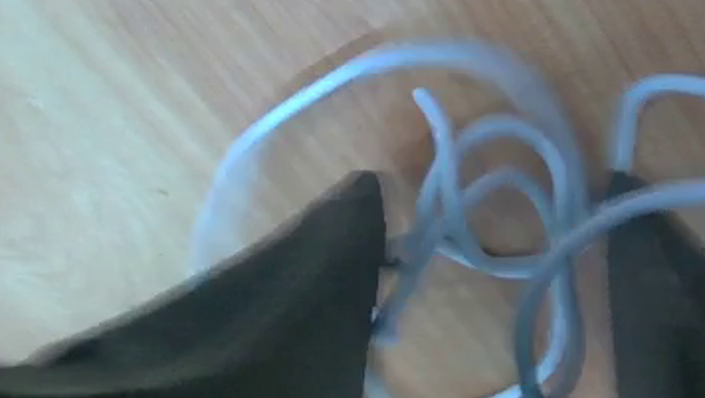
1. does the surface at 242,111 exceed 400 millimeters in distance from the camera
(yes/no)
no
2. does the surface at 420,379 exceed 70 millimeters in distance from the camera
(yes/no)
yes
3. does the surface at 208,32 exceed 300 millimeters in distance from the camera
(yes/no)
no
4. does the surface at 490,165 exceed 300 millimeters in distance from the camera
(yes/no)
no
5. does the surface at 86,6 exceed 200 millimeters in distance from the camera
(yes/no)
no
